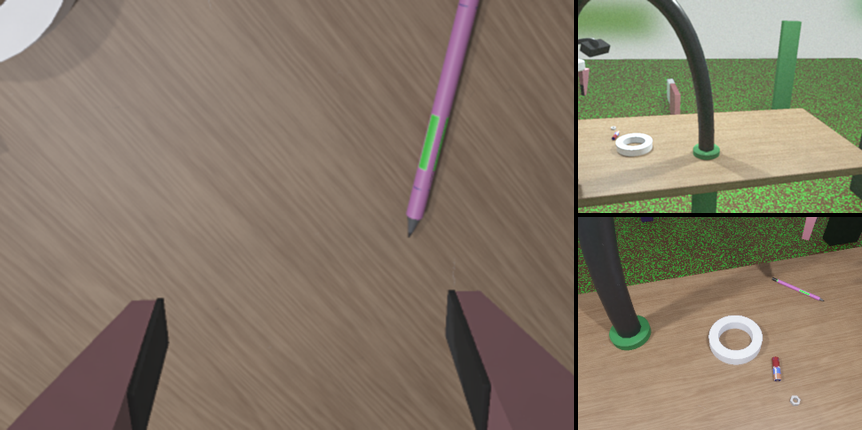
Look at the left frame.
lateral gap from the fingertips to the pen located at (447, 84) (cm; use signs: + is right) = 7
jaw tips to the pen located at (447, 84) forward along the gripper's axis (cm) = 19
